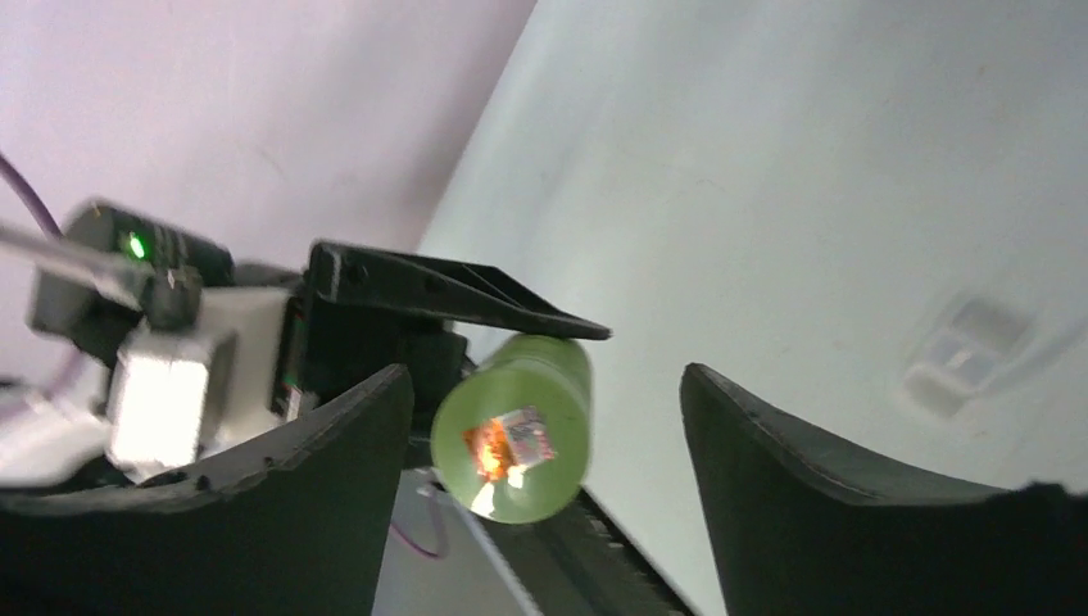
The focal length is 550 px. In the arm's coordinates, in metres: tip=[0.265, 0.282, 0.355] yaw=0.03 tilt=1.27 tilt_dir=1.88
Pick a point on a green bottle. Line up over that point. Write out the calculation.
Green bottle: pixel (511, 422)
Where the gripper would land: (865, 432)
Offset right in the image ≈ -0.023 m
Offset up in the image ≈ -0.011 m
Image right, in the arm's axes = (cos(yaw), sin(yaw)) = (cos(0.03), sin(0.03)) = (1.000, 0.030)
Image up, in the arm's axes = (-sin(yaw), cos(yaw)) = (-0.030, 1.000)
Move = offset right * image right + offset up * image up = -0.023 * (1.000, 0.030) + (-0.011) * (-0.030, 1.000) = (-0.023, -0.012) m
Target = tip + move = (0.265, 0.282) + (-0.023, -0.012) = (0.242, 0.270) m
Length of the move = sqrt((-0.023)^2 + (-0.012)^2) = 0.026 m
Lined up already (within 0.02 m)? 0.026 >= 0.02, so no
